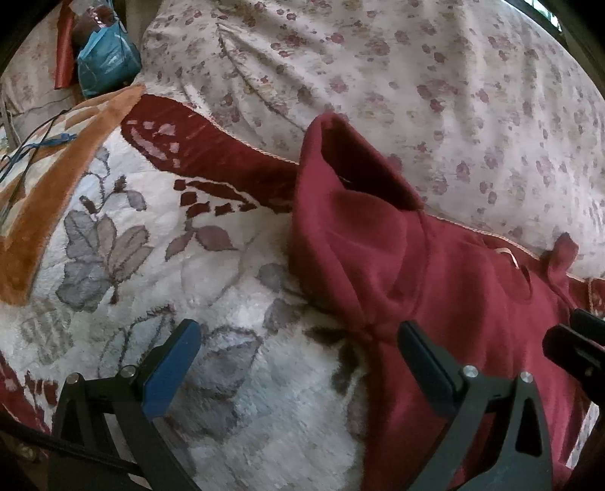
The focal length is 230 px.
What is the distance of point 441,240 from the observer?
220mm

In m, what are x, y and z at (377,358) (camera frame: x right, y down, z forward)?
(0.048, 0.065, 0.128)

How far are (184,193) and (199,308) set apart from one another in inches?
6.90

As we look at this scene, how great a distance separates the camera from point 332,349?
0.470ft

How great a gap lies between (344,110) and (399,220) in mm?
211

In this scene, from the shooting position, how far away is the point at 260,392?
0.389 ft

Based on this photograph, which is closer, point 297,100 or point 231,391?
point 231,391

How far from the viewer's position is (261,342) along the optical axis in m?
0.14

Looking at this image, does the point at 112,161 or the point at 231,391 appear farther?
the point at 112,161

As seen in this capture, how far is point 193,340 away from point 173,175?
0.806ft

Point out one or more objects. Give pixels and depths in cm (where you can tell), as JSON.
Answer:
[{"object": "blanket", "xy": [245, 378], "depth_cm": 12.3}, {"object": "bag", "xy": [107, 62]}]

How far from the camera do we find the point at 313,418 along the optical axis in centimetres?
11.0

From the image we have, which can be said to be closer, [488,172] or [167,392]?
[167,392]

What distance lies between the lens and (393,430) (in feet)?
0.31

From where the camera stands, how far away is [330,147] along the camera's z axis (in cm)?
23.7

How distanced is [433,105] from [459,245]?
0.21 meters

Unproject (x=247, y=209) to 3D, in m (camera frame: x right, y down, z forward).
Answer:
(-0.060, -0.051, 0.258)

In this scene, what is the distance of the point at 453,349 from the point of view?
0.12 m
